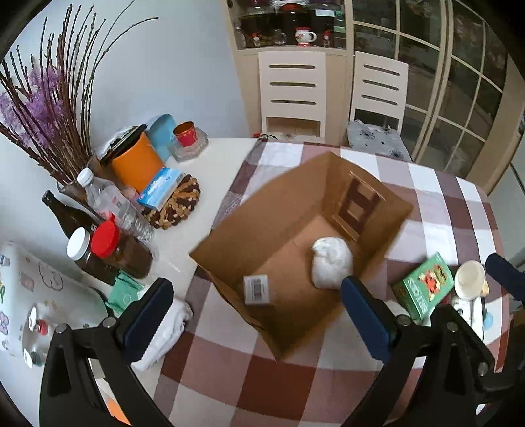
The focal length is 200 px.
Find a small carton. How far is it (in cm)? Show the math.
Pixel: (257, 289)
Edges: (243, 291), (269, 289)
Size in the image = √((269 − 243)² + (291 − 289)²) = 26 px
True size ≈ 3.3 cm
Depth = focal length × true size / size in the image = 200 × 3.3 / 26 = 25.4 cm
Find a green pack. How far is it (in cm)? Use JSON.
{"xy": [423, 285], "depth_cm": 23.9}
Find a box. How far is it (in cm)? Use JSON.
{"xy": [262, 210], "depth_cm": 25.7}
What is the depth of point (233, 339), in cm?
28.9
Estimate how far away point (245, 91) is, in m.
1.066
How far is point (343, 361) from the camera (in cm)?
24.1
